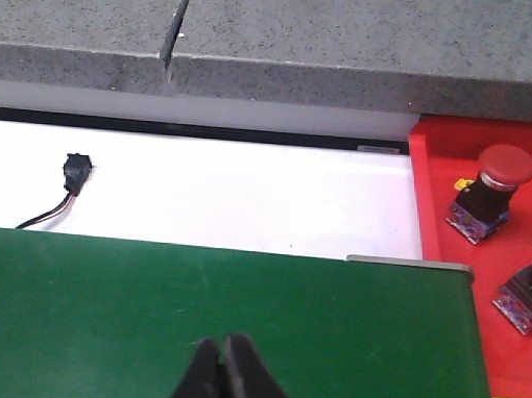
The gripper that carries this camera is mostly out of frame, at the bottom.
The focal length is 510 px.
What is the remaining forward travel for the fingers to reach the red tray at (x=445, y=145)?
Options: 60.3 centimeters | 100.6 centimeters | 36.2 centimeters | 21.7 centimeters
36.2 centimeters
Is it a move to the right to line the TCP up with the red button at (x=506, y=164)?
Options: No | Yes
Yes
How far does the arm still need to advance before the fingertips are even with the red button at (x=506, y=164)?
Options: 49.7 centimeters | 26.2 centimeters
26.2 centimeters
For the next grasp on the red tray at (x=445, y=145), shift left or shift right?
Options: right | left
right
